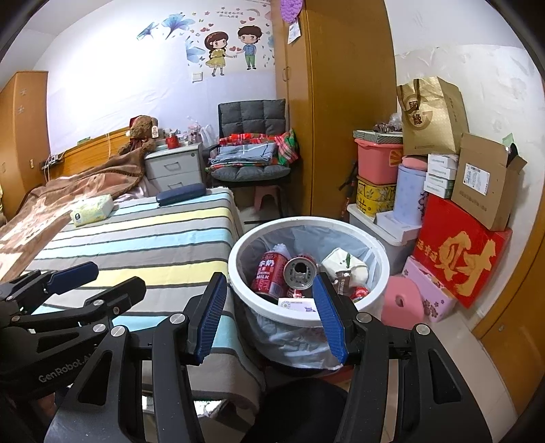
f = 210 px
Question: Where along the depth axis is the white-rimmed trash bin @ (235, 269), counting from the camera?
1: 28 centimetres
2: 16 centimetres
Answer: 1

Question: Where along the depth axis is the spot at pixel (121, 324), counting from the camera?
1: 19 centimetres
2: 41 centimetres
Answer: 1

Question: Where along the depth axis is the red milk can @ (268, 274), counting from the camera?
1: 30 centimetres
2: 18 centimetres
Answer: 1

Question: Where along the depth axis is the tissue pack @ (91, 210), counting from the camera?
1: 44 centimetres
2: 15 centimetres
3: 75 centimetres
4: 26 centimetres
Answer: 1

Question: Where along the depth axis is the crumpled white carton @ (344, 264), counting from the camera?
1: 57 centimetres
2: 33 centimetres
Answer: 2

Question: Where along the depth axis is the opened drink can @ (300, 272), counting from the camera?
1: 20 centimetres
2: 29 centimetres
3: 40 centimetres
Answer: 2

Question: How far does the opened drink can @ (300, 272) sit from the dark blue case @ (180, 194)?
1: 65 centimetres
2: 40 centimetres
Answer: 2

